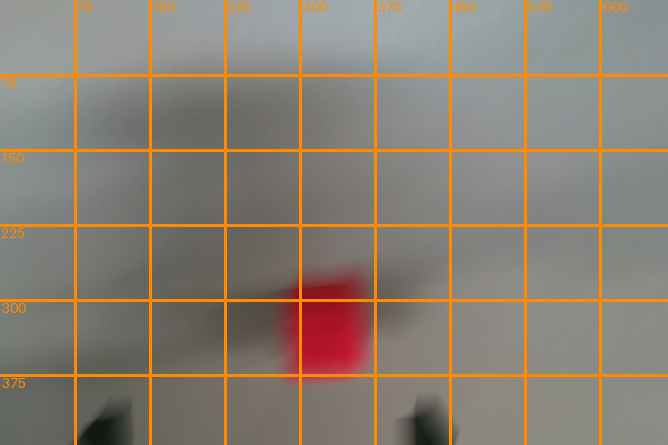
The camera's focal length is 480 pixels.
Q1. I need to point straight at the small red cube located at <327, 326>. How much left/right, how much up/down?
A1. 1 in to the right, 1 in up

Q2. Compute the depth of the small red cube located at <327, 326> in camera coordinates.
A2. approx. 9 in

